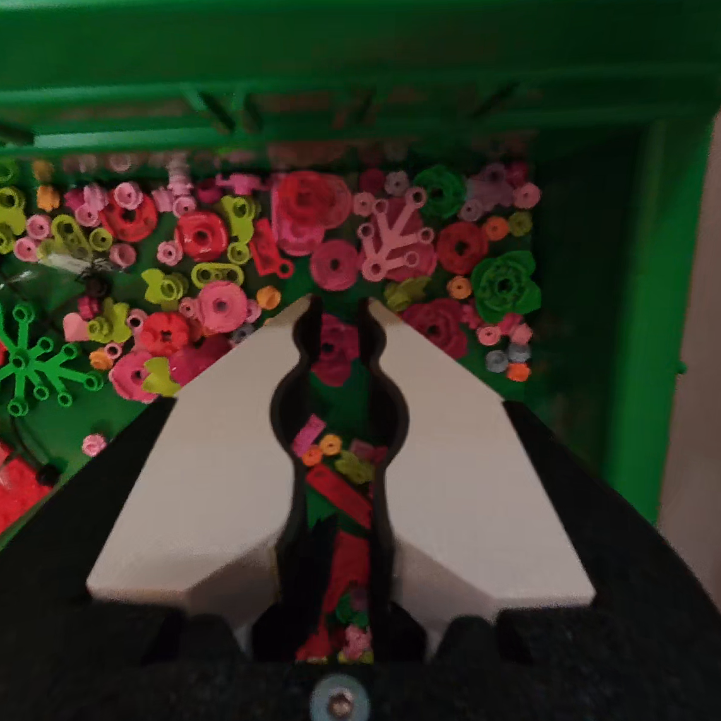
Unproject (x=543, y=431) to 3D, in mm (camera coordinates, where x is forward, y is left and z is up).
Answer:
(90, -31, -12)

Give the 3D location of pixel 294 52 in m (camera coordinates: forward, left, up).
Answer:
(0.069, 0.009, 0.042)

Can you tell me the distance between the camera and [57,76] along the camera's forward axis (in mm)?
72

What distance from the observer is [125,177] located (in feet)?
0.460

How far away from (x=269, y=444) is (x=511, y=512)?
1.54 inches

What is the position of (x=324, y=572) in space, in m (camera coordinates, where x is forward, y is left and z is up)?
(0.186, 0.014, -0.078)

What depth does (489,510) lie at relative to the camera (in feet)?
0.249

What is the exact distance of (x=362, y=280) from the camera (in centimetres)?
16.4

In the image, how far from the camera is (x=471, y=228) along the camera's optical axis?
0.521 ft

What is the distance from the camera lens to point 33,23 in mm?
57

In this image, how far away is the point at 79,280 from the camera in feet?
0.499

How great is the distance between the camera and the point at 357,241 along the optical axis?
162 mm

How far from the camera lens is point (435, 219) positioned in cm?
16.1
